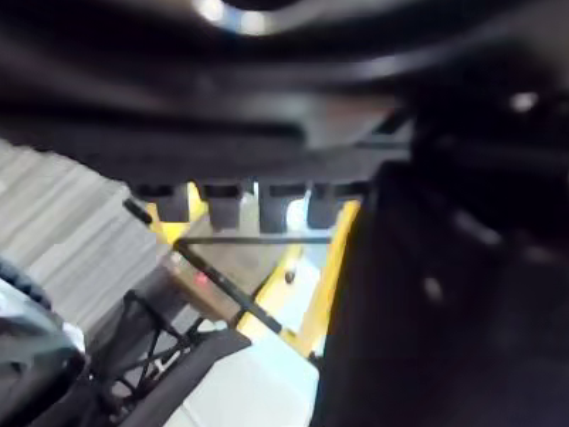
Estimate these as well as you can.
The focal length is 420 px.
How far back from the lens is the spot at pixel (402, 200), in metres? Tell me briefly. The camera is separated from the spot at pixel (402, 200) by 0.054 metres.
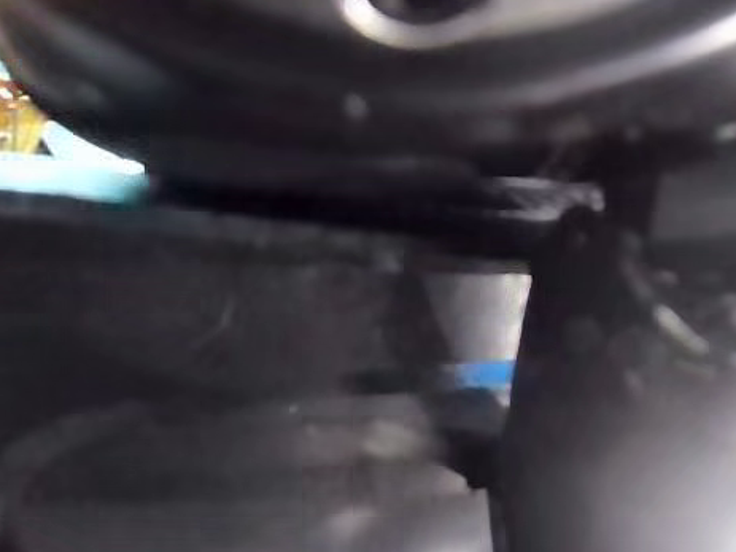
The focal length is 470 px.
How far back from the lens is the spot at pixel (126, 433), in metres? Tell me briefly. The camera is separated from the spot at pixel (126, 433) by 0.085 metres.
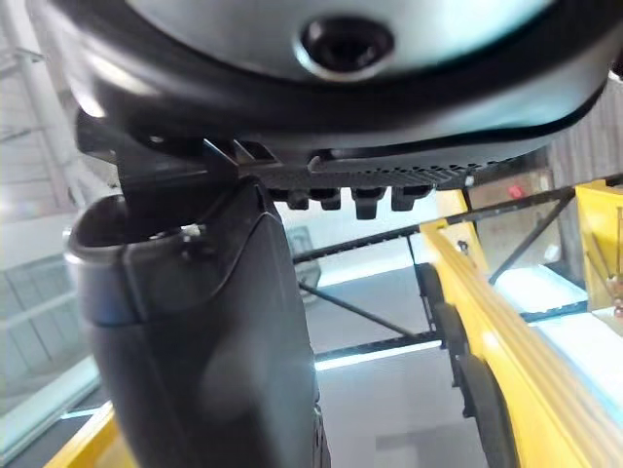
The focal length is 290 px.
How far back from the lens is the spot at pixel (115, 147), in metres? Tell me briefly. The camera is separated from the spot at pixel (115, 147) by 0.063 metres.
